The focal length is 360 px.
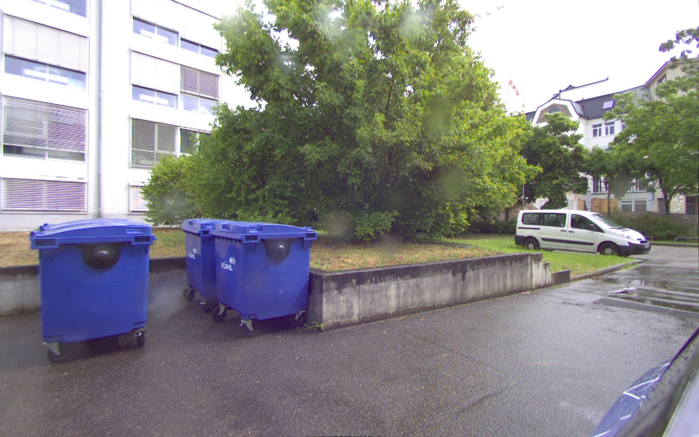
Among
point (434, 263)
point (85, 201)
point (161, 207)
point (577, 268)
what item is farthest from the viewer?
point (85, 201)

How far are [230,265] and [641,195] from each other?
65.2 meters

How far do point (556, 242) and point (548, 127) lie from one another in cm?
1933

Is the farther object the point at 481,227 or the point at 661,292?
the point at 481,227

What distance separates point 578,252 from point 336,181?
33.9 ft

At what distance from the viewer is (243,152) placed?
30.9 feet

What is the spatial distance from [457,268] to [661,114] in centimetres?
3200

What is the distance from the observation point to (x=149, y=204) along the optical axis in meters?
14.2

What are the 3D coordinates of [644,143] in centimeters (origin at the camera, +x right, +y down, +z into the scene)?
(2756, -626, 3326)

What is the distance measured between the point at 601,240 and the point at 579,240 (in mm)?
803

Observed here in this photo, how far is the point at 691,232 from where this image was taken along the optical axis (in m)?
24.6

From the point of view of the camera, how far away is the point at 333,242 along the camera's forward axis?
9199 mm

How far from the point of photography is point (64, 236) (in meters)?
3.46

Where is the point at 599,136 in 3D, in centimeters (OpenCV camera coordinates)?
(3962, -1165, 5632)

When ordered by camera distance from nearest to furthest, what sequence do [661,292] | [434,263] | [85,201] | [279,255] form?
[279,255] → [434,263] → [661,292] → [85,201]

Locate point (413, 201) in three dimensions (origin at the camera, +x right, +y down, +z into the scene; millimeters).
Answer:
(1784, -305, 9375)

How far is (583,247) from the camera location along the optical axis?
14675 millimetres

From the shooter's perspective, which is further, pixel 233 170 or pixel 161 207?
pixel 161 207

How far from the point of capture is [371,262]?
219 inches

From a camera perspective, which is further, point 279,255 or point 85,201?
point 85,201

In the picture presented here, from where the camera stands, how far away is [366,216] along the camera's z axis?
29.1 feet

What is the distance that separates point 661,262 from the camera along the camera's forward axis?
40.7 feet

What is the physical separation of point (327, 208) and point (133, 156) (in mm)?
12962
